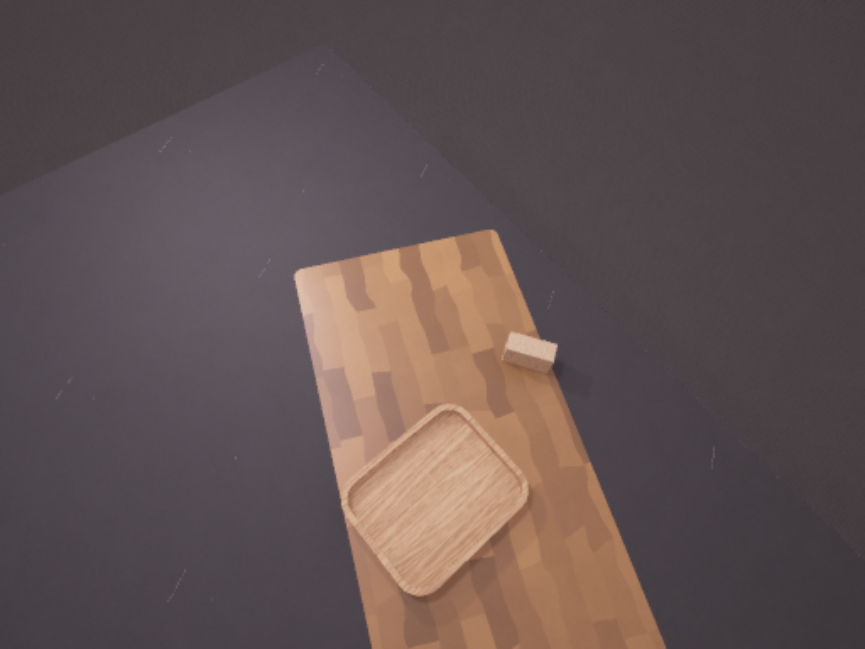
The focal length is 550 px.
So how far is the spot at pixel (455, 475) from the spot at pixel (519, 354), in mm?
roughly 174 mm
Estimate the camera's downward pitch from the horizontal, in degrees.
roughly 64 degrees
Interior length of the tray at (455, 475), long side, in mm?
roughly 176 mm
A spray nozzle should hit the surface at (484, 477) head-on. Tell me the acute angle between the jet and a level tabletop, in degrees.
roughly 90 degrees
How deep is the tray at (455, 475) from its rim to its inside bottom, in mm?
roughly 15 mm
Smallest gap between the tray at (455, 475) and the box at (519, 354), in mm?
roughly 93 mm
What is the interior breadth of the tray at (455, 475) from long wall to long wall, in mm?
roughly 141 mm
